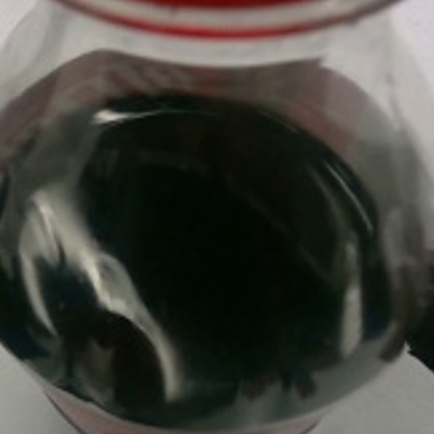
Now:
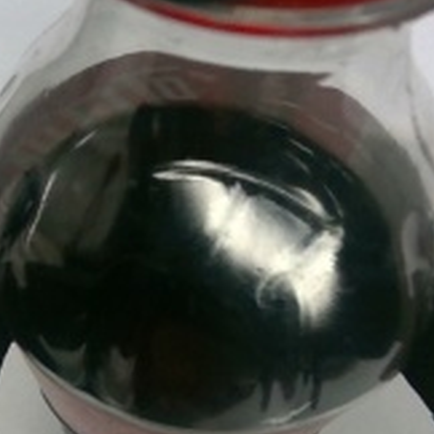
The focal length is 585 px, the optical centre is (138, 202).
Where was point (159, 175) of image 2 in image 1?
moved
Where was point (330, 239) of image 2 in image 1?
moved
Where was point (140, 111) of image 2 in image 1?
moved
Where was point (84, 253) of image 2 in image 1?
moved
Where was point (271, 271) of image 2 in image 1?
moved
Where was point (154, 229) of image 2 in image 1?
moved
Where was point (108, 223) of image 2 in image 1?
moved
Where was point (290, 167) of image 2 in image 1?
moved
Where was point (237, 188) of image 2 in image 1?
moved
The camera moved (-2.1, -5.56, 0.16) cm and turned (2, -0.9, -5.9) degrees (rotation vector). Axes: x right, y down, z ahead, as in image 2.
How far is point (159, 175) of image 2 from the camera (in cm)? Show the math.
In image 1: it moved, so can't triangulate
Depth ≈ 6.7 cm
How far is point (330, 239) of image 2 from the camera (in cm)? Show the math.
In image 1: it moved, so can't triangulate
Depth ≈ 6.7 cm
